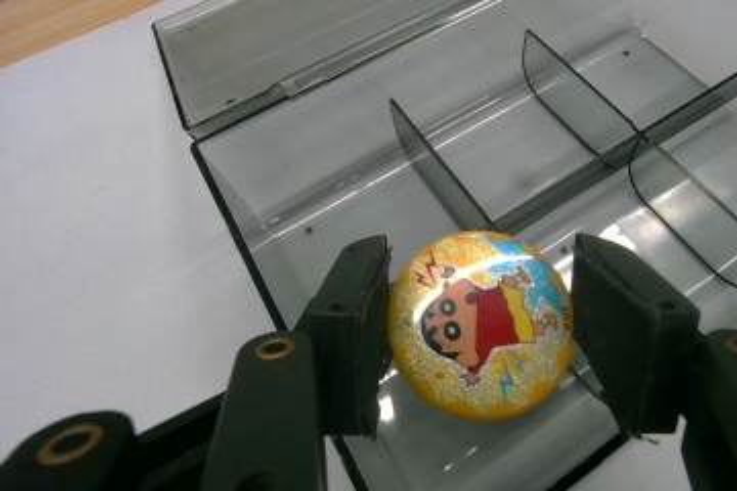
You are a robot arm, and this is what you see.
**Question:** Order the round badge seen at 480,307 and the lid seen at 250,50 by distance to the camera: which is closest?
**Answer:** the round badge

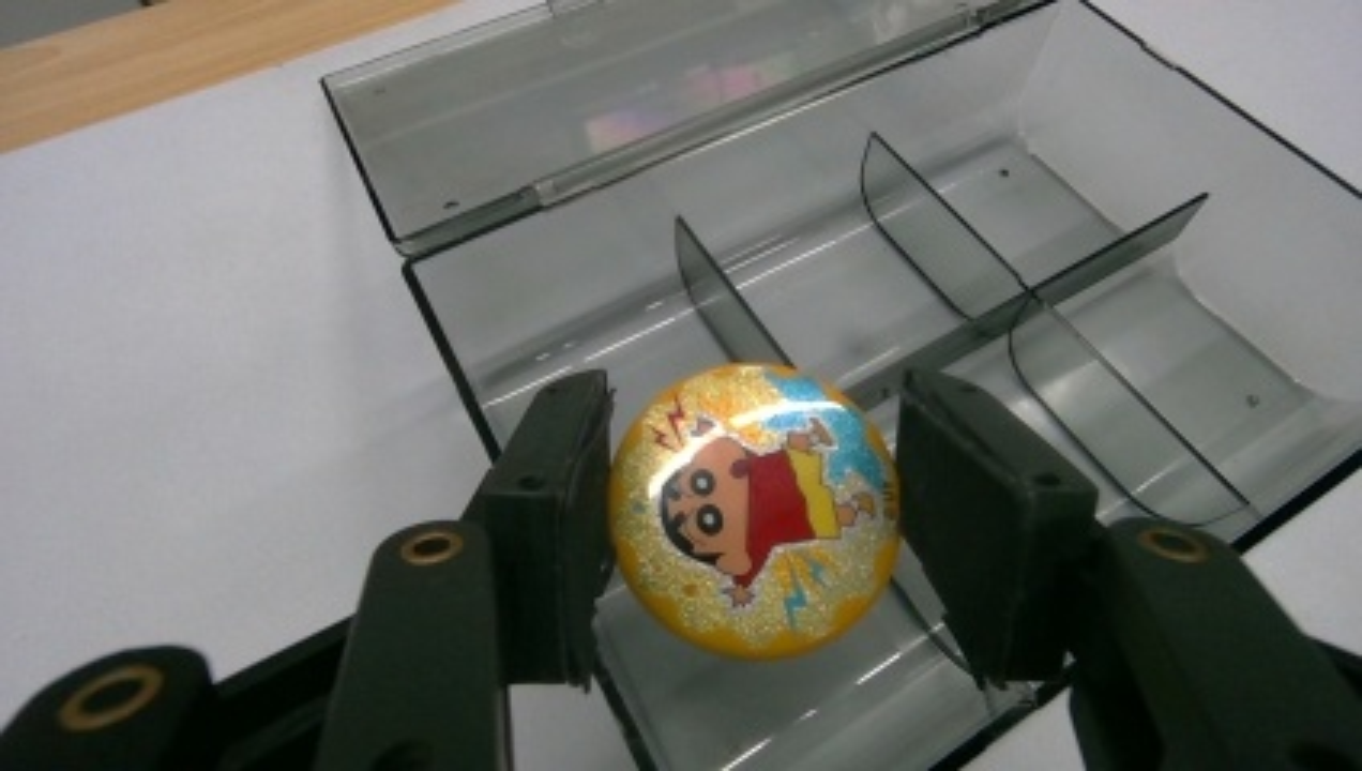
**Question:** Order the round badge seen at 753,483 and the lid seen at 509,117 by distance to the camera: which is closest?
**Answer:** the round badge

